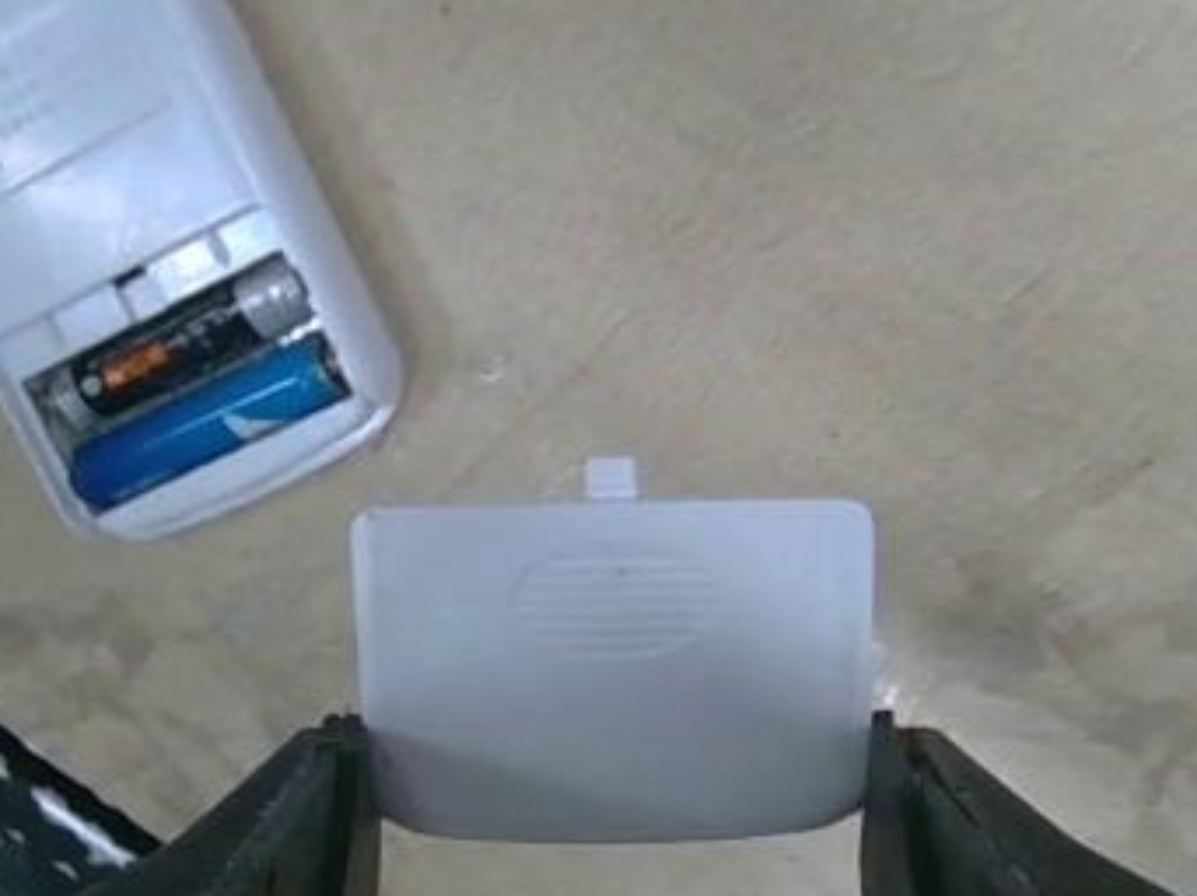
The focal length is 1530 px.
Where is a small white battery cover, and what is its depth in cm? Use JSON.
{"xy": [614, 638], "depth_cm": 14.0}
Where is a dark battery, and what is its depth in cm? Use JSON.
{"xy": [211, 330], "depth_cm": 20.9}
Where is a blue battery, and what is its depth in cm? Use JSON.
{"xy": [285, 383], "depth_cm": 20.9}
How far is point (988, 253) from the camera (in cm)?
20.1
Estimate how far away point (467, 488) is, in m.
0.222
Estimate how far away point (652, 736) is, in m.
0.142
